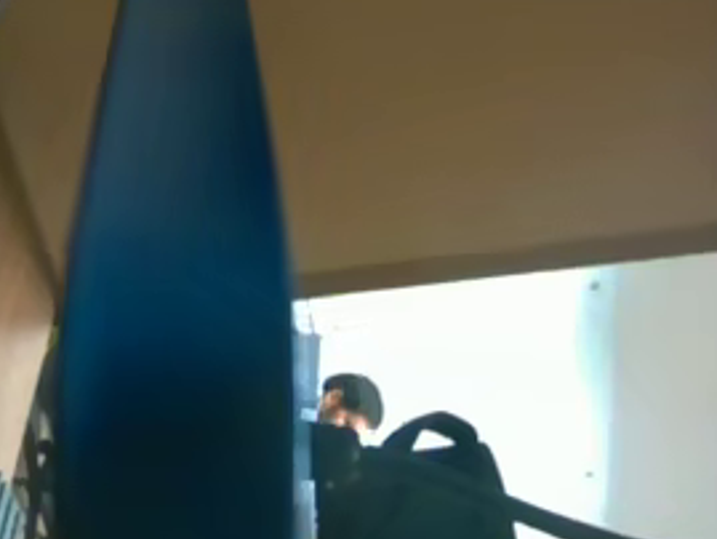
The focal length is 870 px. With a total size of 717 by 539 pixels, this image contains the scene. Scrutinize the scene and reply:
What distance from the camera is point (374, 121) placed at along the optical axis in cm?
92.9

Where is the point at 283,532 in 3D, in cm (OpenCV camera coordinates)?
(-0.6, 2.1, 6.9)

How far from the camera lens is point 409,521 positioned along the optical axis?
297mm

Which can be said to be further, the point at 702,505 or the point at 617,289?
the point at 702,505

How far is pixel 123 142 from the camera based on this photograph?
0.079 meters

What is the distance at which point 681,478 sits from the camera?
144.41 inches

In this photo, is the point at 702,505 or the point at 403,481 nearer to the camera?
the point at 403,481

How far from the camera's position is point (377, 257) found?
1037mm

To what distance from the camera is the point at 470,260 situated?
103.9cm

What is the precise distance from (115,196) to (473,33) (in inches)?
33.14

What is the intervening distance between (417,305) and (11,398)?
2411mm

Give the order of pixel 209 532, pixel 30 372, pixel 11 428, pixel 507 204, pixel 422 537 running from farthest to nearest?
1. pixel 507 204
2. pixel 30 372
3. pixel 11 428
4. pixel 422 537
5. pixel 209 532

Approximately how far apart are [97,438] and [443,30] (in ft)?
2.784

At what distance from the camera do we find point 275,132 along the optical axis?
0.932 m

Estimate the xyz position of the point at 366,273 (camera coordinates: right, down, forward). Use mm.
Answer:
(6, 4, 1045)

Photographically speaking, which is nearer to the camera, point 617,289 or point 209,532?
point 209,532

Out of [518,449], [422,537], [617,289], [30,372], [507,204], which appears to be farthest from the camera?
[518,449]

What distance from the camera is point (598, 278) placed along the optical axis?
3.143 m

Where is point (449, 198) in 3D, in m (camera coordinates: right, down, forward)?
(0.096, -0.079, 0.993)

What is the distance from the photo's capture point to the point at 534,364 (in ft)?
10.931

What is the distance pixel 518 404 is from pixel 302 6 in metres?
2.767

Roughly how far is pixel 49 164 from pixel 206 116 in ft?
3.006

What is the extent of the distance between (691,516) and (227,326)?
13.286ft
